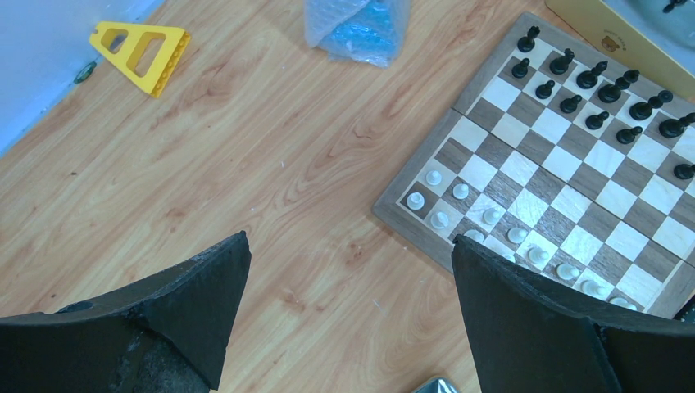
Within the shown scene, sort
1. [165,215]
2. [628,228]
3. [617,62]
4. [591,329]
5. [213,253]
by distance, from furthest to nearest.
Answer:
[165,215], [617,62], [628,228], [213,253], [591,329]

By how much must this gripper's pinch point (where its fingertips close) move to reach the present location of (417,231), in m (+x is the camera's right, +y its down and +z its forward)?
(0.068, 0.015, 0.220)

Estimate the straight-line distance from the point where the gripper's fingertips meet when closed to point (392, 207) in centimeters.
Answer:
23.1

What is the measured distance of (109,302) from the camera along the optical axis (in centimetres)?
7.6

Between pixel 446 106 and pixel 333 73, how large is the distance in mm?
144

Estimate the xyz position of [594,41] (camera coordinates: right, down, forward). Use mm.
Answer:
(272, -179, 396)

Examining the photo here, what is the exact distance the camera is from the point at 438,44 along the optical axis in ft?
1.40

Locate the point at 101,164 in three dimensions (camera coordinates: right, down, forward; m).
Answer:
(-0.328, -0.045, 0.455)

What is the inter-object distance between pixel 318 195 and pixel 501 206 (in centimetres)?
20.0

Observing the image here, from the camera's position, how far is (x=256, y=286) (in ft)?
1.33

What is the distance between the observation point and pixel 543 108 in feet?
1.23

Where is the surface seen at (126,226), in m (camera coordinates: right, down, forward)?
(-0.283, 0.033, 0.437)

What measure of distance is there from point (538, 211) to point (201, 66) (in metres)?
0.44

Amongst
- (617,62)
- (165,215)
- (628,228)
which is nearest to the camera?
(628,228)

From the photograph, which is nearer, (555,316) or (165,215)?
(555,316)

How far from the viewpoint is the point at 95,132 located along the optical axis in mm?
464

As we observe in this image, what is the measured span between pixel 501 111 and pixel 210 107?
34.9cm

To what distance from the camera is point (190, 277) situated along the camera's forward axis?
9.4cm

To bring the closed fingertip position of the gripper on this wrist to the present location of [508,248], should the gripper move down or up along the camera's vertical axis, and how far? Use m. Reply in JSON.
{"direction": "down", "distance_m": 0.032}

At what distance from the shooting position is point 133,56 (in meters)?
0.46

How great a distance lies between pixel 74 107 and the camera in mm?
474

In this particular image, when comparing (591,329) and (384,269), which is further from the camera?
(384,269)

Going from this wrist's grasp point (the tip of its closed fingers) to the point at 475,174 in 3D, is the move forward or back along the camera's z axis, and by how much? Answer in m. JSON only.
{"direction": "forward", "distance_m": 0.221}

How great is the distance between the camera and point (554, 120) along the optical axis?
37.0 cm

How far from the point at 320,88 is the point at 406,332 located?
30.2 cm

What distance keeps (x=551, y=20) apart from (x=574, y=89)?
0.10m

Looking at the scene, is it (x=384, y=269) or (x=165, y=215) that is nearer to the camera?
(x=384, y=269)
